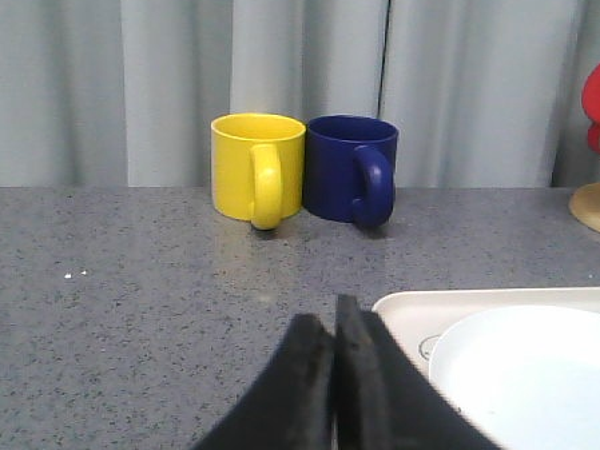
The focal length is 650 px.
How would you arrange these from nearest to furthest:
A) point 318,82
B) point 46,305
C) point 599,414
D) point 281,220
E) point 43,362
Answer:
point 599,414, point 43,362, point 46,305, point 281,220, point 318,82

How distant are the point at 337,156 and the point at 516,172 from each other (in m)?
0.233

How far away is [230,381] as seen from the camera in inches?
15.90

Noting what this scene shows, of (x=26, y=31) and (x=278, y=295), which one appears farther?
(x=26, y=31)

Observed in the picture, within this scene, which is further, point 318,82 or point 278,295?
point 318,82

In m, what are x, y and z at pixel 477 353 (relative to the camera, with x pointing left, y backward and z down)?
(-0.115, -0.421, 0.083)

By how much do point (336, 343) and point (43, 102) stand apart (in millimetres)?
615

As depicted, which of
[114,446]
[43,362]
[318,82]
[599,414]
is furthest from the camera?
[318,82]

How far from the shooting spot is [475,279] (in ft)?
1.724

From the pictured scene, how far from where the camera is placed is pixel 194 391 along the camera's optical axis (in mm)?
394

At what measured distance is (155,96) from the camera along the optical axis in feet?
2.140

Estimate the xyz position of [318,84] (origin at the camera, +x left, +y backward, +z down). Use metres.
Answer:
(-0.019, -0.673, -0.145)

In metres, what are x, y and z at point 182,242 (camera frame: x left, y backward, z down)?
(0.101, -0.572, 0.015)

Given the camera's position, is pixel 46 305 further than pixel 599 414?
Yes

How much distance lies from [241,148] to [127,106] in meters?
0.146

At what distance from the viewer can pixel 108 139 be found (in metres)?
0.695

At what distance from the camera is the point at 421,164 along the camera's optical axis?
70.7cm

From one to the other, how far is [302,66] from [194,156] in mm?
148

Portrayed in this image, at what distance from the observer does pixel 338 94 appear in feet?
2.176

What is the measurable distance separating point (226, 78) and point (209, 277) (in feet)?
0.799

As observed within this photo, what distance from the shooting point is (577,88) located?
683 mm

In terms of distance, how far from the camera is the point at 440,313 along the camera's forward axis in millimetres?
473

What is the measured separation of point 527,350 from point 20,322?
34.0cm
